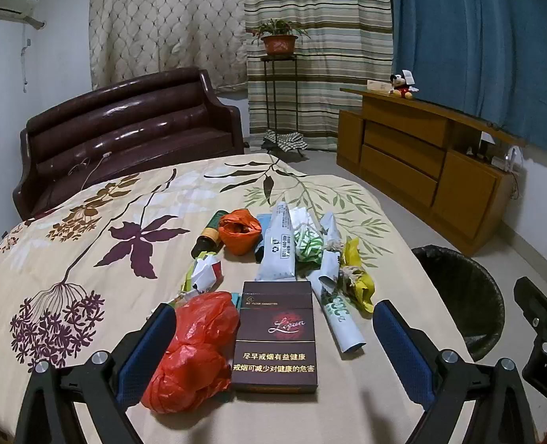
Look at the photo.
What's the camera depth reading for the table near (x=72, y=230)? Roughly is fine.
Answer: about 307 mm
Report the point-to-point distance between the wooden cabinet near (x=420, y=163) and the surface at (x=126, y=121). Roughly is fine.
Answer: about 2258 mm
Of the potted plant near (x=279, y=44) and the orange bag near (x=239, y=230), which one is farther from the camera?
Answer: the potted plant
Any idea how far the crumpled red plastic bag near (x=195, y=352) is from the plush toy near (x=401, y=85)? Roughly is fine.
Answer: about 1769 mm
please estimate depth for the rolled white paper tube near (x=339, y=317)
Roughly is fine.
Answer: about 169 mm
I want the one farther from the camera, the surface at (x=325, y=101) or the yellow wrapper near (x=359, y=285).
Answer: the surface at (x=325, y=101)
Pick the nearer of the brown leather sofa near (x=128, y=131) and the white pouch near (x=280, y=246).
Answer: the white pouch
I need to know which is nearer the camera, the wooden cabinet near (x=420, y=163) or the crumpled red plastic bag near (x=195, y=352).
Answer: the crumpled red plastic bag
